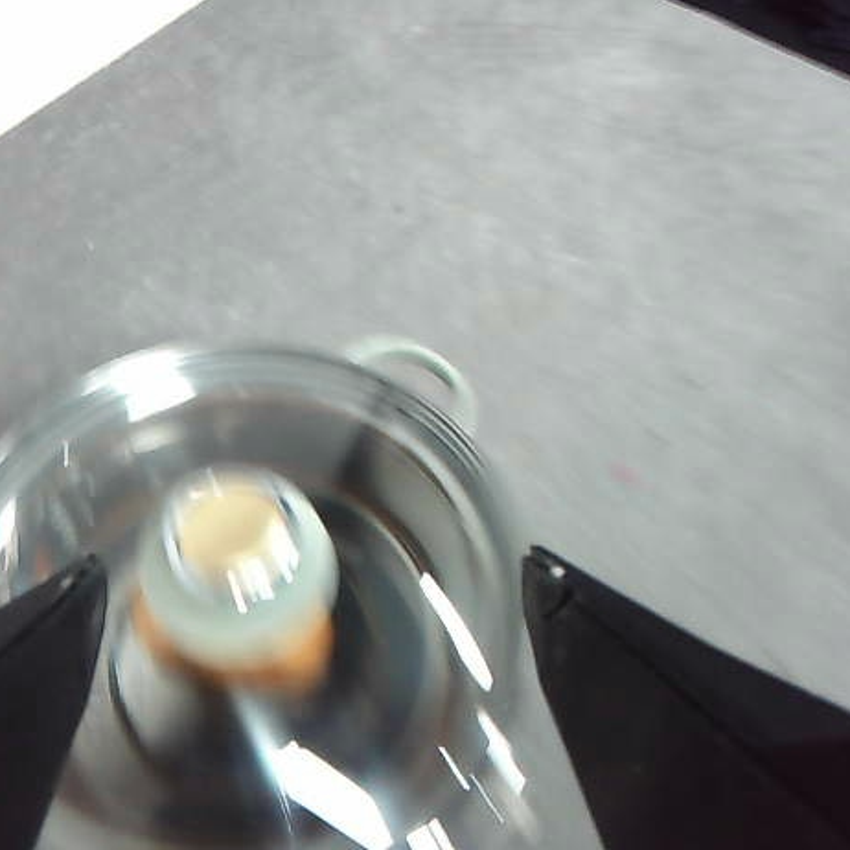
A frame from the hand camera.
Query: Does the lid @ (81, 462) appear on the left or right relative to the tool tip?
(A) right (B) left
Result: B
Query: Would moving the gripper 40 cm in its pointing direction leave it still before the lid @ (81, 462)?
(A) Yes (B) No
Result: B
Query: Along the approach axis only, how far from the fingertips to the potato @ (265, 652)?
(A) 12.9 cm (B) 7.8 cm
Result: A
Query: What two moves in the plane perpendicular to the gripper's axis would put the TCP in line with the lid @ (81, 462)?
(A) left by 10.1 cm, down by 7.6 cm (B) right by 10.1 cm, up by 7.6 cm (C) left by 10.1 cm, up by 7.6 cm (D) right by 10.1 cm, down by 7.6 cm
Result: A
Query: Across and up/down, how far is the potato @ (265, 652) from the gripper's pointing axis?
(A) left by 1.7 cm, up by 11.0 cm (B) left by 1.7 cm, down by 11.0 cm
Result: B
